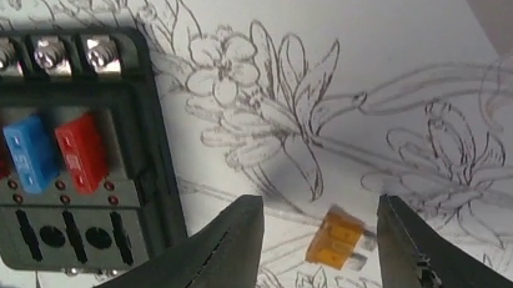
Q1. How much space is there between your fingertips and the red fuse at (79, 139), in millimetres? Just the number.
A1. 65

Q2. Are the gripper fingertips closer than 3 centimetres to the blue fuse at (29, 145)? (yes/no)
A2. no

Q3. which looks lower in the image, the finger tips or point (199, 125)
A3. the finger tips

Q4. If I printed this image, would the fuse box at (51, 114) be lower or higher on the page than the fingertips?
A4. higher

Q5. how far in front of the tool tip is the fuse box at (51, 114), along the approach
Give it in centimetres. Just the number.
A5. 0.7

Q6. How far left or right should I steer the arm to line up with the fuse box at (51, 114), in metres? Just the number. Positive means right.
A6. -0.066

